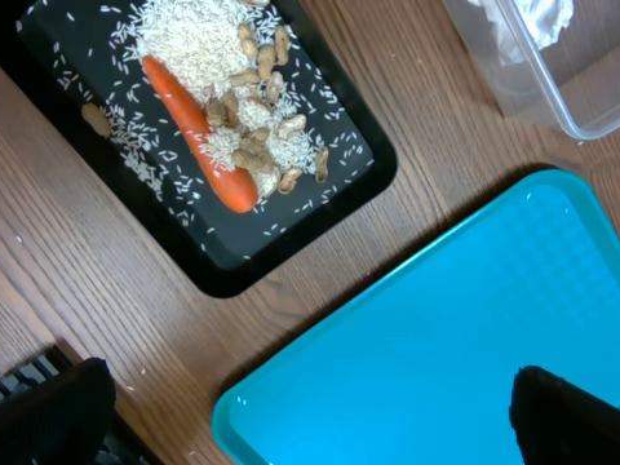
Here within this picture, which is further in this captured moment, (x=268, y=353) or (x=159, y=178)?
(x=268, y=353)

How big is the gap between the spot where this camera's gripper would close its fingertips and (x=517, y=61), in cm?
26.9

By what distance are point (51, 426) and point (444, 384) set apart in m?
0.406

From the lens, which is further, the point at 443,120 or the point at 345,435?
the point at 345,435

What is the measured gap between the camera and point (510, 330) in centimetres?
40.6

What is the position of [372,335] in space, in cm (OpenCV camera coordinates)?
(5.9, 9.7, 39.7)

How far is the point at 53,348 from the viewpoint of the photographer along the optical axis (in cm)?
37.8

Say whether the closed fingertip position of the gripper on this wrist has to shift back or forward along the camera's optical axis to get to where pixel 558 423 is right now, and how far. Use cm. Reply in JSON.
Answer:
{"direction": "back", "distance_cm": 1.8}

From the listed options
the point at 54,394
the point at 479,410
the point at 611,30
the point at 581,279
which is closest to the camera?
the point at 54,394

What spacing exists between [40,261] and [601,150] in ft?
1.633

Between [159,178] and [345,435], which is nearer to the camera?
[159,178]

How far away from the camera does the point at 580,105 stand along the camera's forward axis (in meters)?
0.294

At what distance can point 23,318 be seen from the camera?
0.369m

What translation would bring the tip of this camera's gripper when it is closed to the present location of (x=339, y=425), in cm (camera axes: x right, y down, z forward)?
(2.9, 16.1, 32.7)

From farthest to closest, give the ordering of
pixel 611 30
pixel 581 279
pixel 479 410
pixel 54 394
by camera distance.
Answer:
pixel 479 410, pixel 581 279, pixel 611 30, pixel 54 394

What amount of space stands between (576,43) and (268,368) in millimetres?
389

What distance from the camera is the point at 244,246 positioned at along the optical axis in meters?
0.364

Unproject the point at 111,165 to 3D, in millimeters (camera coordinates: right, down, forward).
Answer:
(-157, -53, 334)

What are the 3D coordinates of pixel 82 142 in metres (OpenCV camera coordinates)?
(-0.173, -0.068, 0.319)

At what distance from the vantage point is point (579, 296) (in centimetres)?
40.1

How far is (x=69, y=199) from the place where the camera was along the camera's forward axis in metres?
0.345

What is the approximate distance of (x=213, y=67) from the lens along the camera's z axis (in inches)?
12.46

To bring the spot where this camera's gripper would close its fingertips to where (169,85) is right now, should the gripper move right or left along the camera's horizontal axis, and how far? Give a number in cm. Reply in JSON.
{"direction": "left", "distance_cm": 10.4}

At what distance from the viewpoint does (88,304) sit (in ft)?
1.215

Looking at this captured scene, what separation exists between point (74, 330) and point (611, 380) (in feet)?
1.753

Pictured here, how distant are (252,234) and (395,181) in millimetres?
131

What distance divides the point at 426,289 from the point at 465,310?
0.046 m
